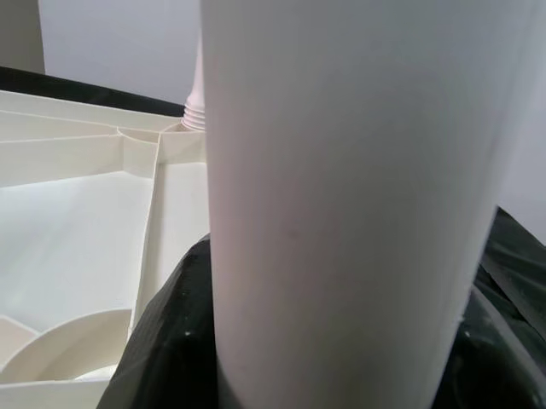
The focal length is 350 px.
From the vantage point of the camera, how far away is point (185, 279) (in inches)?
2.57

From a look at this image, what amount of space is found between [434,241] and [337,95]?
27mm

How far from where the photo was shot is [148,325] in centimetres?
5.9

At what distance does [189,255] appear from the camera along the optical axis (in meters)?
0.07

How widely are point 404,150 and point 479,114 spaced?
1.1 cm

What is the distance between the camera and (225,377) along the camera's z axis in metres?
0.06

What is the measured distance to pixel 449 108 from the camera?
44 mm

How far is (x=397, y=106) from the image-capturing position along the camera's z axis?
0.04 m

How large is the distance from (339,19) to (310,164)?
0.059 feet

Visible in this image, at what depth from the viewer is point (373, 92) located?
0.04 metres

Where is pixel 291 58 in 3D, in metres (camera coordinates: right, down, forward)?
(0.002, -0.018, 0.043)

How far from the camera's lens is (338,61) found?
0.04 metres

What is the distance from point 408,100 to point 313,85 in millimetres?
12

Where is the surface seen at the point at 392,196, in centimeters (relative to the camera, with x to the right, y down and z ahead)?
(1.6, -0.1, 4.8)

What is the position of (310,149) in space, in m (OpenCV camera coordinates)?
(0.005, -0.007, 0.047)

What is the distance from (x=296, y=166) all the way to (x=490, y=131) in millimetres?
27

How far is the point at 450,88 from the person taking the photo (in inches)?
1.69
